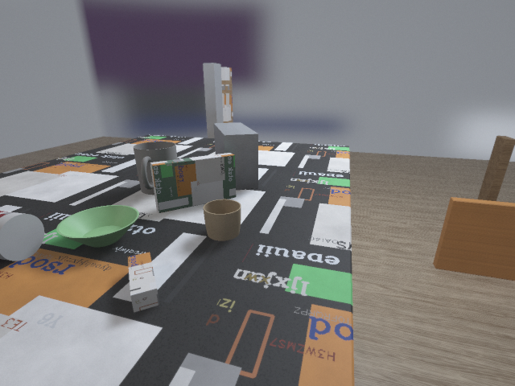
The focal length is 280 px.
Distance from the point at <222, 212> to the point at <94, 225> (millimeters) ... 187 mm
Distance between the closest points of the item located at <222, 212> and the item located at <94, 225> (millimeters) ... 91 mm
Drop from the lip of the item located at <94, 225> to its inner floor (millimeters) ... 23 mm
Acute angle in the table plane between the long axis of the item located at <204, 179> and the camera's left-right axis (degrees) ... 30°
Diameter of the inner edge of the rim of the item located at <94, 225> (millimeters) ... 95 mm
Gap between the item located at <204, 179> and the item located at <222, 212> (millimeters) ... 89 mm
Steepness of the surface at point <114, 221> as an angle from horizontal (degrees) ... 43°
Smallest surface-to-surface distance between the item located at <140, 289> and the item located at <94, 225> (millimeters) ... 51 mm
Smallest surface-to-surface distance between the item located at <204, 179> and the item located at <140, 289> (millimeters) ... 154 mm
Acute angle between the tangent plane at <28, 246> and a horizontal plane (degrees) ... 90°
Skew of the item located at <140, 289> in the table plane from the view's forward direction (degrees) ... 25°
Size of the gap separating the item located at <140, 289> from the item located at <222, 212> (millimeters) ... 87 mm
